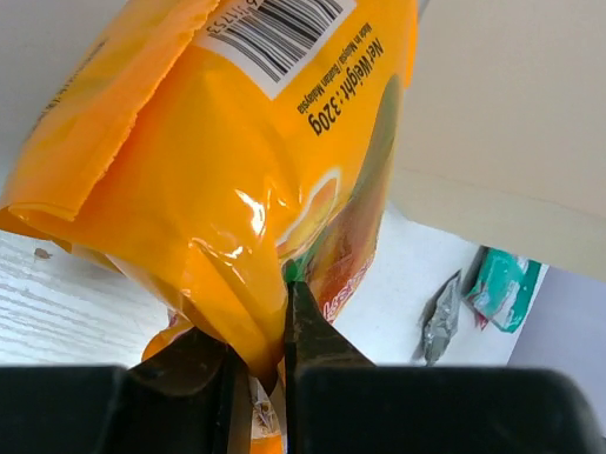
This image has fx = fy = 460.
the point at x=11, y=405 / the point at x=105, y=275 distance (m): 0.188
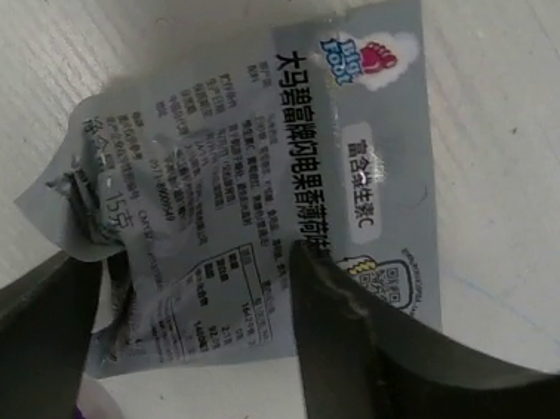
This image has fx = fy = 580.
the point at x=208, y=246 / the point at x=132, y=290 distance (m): 0.021
